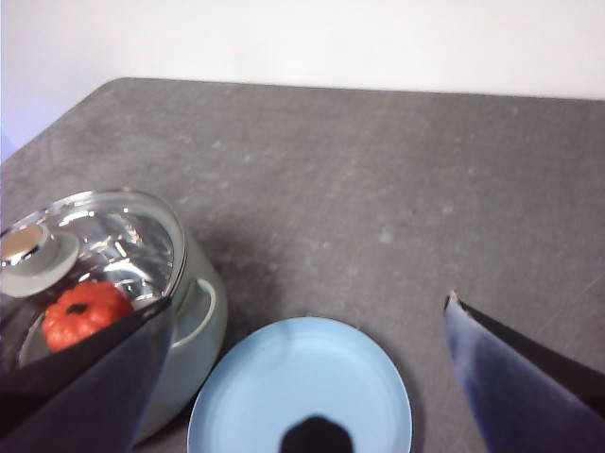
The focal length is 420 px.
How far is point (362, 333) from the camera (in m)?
0.42
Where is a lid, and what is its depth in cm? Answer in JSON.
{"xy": [120, 238], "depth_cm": 49.1}
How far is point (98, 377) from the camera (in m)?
0.09
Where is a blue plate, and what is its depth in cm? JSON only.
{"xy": [301, 368], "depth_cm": 43.2}
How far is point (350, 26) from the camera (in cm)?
71.1
